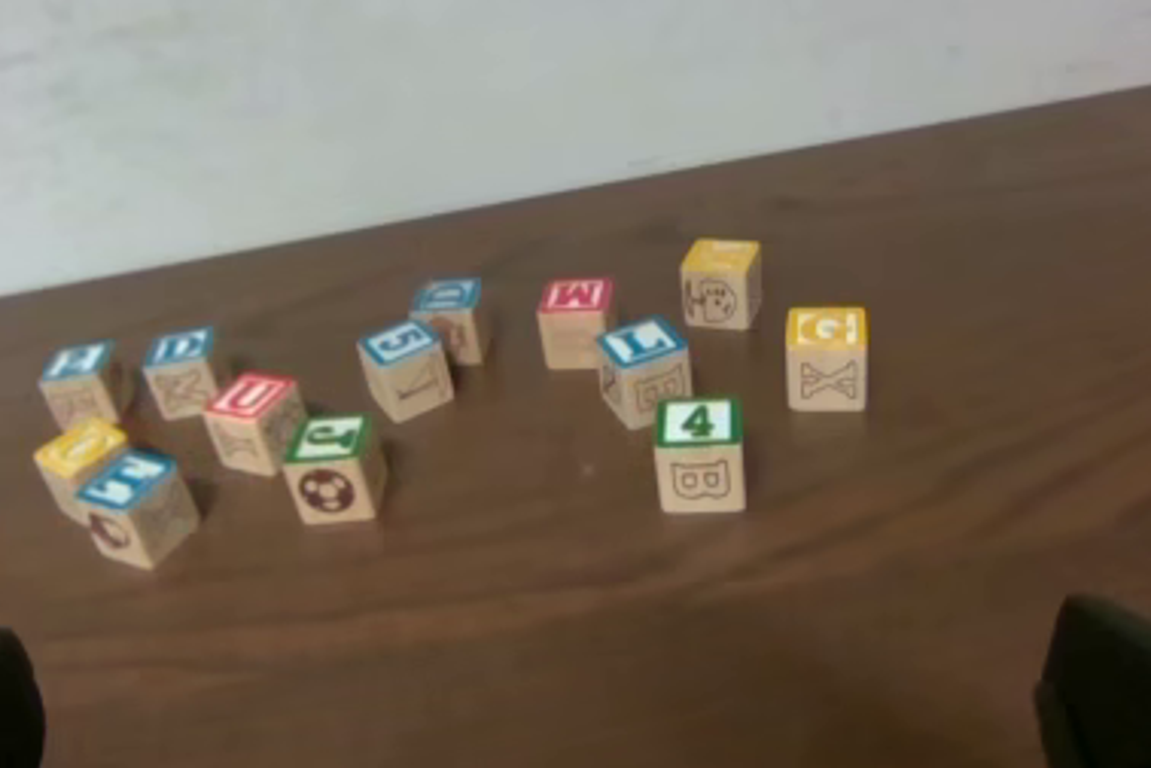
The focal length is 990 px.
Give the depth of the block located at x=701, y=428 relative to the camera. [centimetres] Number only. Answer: 34.6
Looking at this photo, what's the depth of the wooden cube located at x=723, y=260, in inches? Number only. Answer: 17.6
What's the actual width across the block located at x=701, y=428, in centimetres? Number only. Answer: 2.9
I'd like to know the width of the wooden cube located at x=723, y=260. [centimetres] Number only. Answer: 3.4
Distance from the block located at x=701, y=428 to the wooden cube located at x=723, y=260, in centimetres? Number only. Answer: 12.5
